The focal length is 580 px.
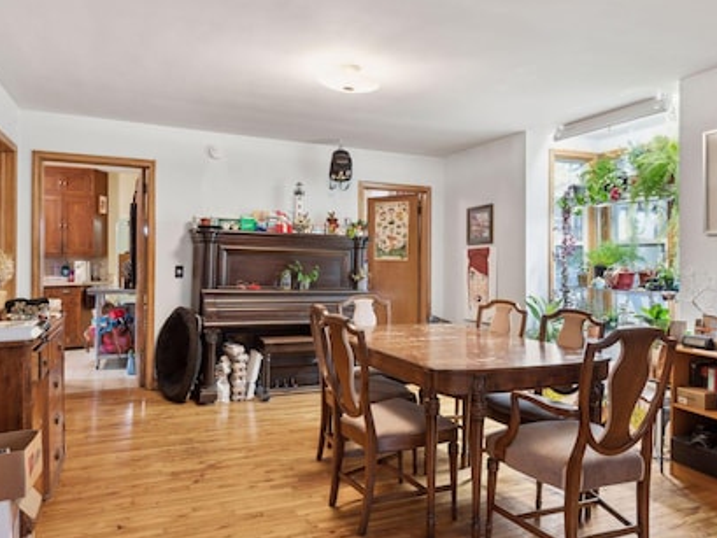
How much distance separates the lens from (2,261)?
11.1ft

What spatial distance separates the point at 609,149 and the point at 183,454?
459 cm

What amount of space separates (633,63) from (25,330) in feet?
11.5

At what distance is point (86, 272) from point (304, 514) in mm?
6611

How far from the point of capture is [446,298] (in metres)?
6.52

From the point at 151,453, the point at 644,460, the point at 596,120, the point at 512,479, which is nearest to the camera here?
the point at 644,460

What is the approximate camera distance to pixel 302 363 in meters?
5.60

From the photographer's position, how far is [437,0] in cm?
270

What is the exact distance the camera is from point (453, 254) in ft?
21.0

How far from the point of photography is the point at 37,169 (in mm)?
5116

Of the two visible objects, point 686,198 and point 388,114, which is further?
point 388,114

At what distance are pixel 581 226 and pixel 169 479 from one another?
13.3 feet

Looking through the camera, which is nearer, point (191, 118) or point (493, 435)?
point (493, 435)

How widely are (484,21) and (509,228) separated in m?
2.86

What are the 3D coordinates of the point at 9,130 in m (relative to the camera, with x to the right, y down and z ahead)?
(-2.63, -1.05, 4.66)

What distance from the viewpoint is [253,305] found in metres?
5.29

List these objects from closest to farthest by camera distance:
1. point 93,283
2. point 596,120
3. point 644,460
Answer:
point 644,460 < point 596,120 < point 93,283

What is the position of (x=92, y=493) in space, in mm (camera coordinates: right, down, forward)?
(-1339, 1138, 3064)

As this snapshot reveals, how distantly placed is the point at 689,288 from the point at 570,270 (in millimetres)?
1766

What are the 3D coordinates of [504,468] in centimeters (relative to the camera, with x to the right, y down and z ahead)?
(84, 115, 327)

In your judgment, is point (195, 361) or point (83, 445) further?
point (195, 361)

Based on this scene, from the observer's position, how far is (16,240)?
15.9ft

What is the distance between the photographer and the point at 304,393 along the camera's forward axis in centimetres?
536
